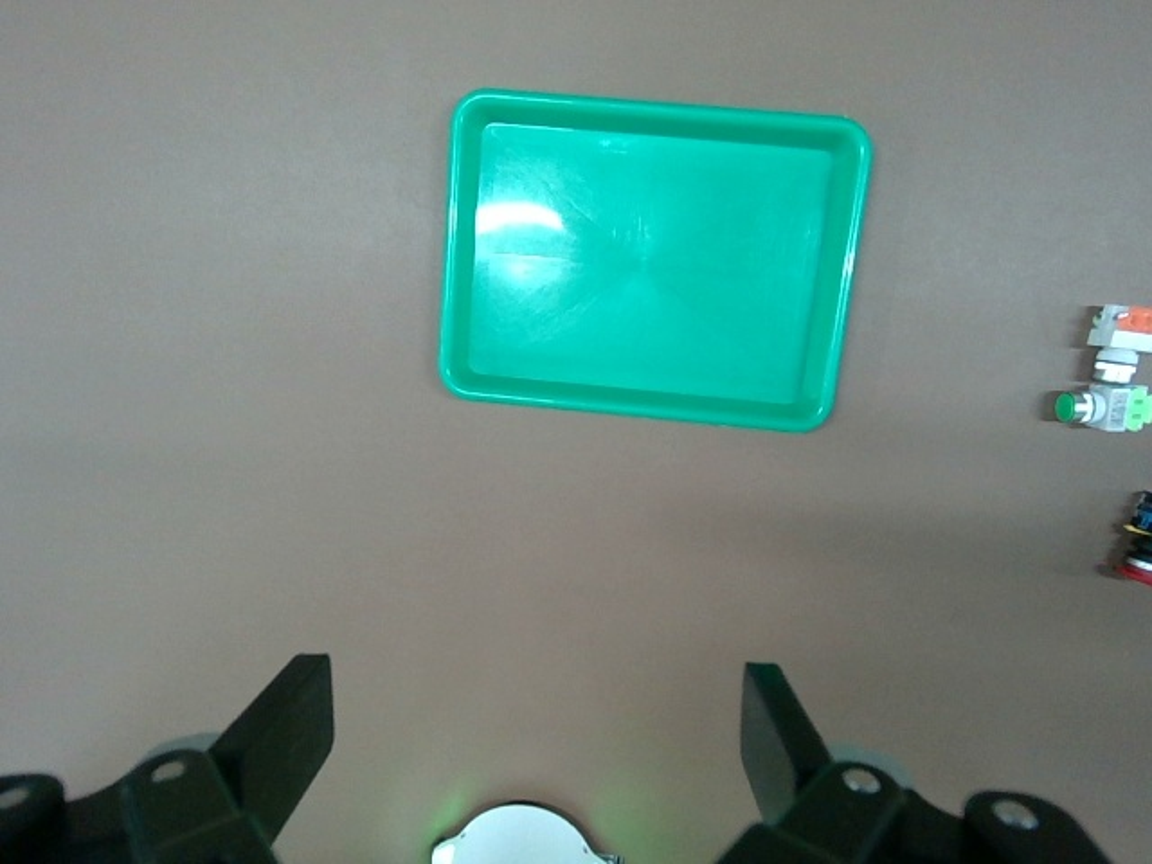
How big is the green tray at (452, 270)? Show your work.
Physical size: about 33.8 cm
Opposite edges: (445, 242), (854, 277)
Size in pixels = sqrt((854 - 445)^2 + (277 - 242)^2) = 410 px
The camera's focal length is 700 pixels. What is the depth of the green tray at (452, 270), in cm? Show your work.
Depth = focal length * physical size / size in pixels = 700 * 33.8 / 410 = 57.7 cm
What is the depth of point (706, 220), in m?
0.59
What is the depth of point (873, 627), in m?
0.65
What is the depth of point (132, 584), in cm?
68.4
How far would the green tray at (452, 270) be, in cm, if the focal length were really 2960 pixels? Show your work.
Depth = focal length * physical size / size in pixels = 2960 * 33.8 / 410 = 244.0 cm
